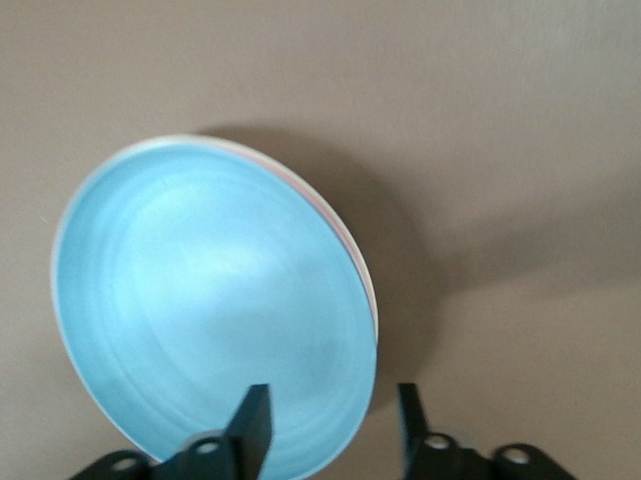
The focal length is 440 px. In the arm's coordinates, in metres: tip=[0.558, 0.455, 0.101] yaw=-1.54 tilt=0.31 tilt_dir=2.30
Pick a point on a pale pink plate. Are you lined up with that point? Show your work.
Pale pink plate: pixel (346, 237)
Going straight down, the gripper lands at: (366, 331)
Gap right in the picture ≈ -0.009 m
Gap up in the picture ≈ 0.047 m
Picture right, in the arm's axes = (cos(yaw), sin(yaw)) = (cos(-1.54), sin(-1.54)) = (0.031, -1.000)
Picture up, in the arm's axes = (-sin(yaw), cos(yaw)) = (1.000, 0.031)
Move = gap right × picture right + gap up × picture up = -0.009 × (0.031, -1.000) + 0.047 × (1.000, 0.031) = (0.047, 0.010) m
Goal = tip + move = (0.558, 0.455) + (0.047, 0.010) = (0.605, 0.465) m
Length of the move = √(0.047² + 0.010²) = 0.048 m
Lined up (within 0.02 m)? 0.048 ≥ 0.02, so no
